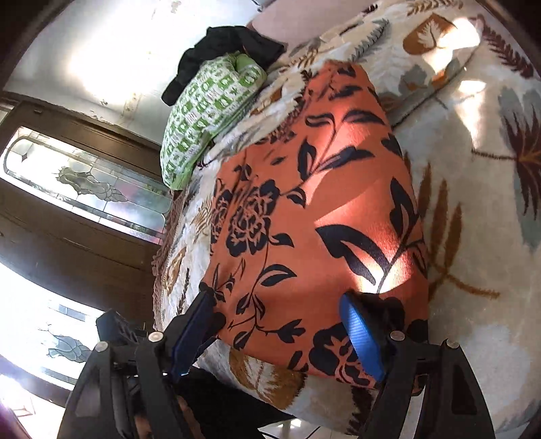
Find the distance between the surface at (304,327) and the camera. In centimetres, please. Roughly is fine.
Estimated at 12 centimetres.
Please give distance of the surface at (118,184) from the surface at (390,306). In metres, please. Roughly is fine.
I get 1.28 metres.
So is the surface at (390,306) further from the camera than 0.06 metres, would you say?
yes
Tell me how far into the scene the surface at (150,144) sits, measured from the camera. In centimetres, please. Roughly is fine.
It's 104 centimetres away.
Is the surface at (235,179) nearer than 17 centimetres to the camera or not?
no
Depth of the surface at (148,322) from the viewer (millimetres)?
It's about 871 millimetres away.
